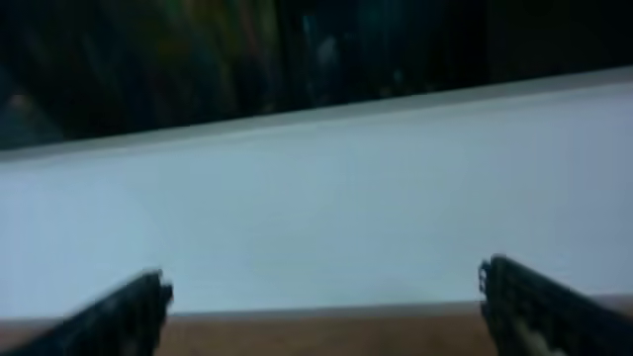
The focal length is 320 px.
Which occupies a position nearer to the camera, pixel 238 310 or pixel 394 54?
pixel 394 54

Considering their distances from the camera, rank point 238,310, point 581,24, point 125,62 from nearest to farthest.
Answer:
point 581,24 → point 125,62 → point 238,310

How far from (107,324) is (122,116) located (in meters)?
0.638

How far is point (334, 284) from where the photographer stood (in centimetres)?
60.3

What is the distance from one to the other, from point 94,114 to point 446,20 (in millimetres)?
651

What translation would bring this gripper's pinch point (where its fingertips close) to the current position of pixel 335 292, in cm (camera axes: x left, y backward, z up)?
(-4.2, -51.4, -18.5)

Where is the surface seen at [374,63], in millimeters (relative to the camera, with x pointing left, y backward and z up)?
(-99, -523, 184)

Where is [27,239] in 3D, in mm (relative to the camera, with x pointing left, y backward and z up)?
(580, -645, -128)

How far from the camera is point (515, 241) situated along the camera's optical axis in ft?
1.775

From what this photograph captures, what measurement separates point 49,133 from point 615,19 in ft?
3.256

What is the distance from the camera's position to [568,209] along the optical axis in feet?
1.680

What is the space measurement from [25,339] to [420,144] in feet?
3.007

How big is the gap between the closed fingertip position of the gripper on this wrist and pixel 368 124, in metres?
0.441

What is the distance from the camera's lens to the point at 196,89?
22.63 inches

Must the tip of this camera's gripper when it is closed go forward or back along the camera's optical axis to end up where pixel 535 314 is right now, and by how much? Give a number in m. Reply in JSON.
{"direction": "back", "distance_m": 0.026}

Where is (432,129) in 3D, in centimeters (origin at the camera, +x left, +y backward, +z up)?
(-18.6, -49.9, 7.4)

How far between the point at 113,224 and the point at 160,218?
0.102 meters

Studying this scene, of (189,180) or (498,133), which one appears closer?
(498,133)

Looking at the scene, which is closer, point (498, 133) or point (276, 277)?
point (498, 133)

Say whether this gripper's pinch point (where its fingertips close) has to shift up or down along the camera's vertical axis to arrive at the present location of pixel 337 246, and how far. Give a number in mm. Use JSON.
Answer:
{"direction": "down", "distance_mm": 91}

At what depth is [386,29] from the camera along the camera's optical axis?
509mm

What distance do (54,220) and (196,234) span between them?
0.290 meters

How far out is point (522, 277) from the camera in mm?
77

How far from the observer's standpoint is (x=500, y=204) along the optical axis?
20.58 inches

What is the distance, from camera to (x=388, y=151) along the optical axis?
516 millimetres

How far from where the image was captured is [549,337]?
64 mm

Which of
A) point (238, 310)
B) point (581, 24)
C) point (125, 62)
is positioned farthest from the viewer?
point (238, 310)
